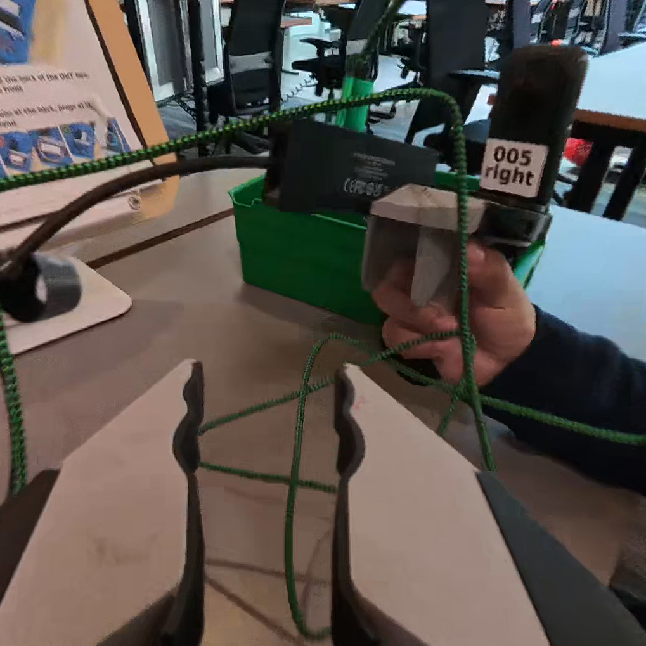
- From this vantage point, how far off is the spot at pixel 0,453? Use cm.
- The spot at pixel 0,453 is at a depth of 35 centimeters.
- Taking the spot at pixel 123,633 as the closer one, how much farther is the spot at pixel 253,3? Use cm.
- The distance from the camera to the spot at pixel 253,3 minus the distance to the spot at pixel 123,633 comes out to 296 centimeters.
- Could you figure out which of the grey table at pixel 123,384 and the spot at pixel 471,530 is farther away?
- Checking the grey table at pixel 123,384 against the spot at pixel 471,530, the farther from the camera turns out to be the grey table at pixel 123,384.
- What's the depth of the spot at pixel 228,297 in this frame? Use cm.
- The spot at pixel 228,297 is at a depth of 58 centimeters.
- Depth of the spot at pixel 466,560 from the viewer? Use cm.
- Relative to the camera, the spot at pixel 466,560 sits at a depth of 7 centimeters.
